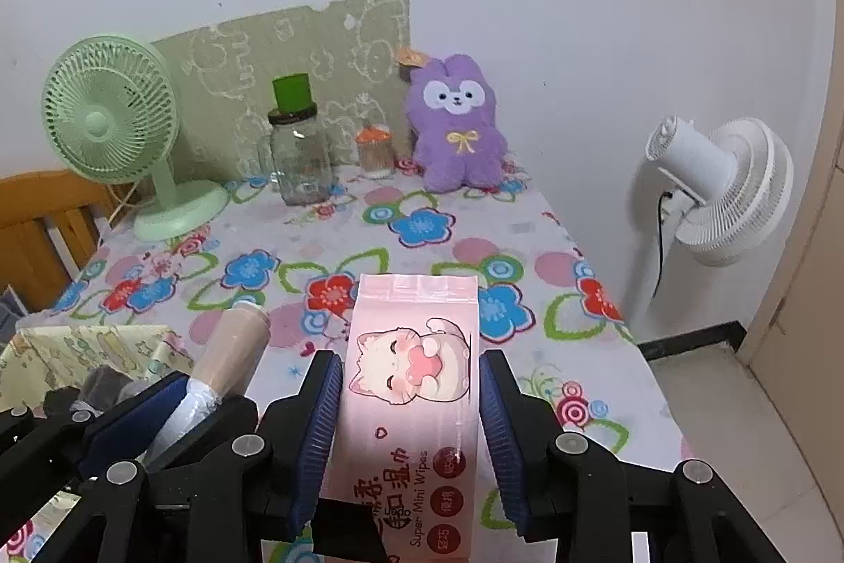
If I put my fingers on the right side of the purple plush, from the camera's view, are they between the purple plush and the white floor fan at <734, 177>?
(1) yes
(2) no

1

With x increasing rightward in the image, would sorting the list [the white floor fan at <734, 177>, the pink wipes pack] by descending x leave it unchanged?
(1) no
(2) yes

2

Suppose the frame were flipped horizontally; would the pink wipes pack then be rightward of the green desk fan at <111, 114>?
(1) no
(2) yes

1

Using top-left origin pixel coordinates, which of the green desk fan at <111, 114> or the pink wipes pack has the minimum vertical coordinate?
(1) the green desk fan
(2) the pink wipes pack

1

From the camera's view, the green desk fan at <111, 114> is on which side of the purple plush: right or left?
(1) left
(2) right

1

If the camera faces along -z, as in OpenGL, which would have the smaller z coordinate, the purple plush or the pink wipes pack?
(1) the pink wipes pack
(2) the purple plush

2

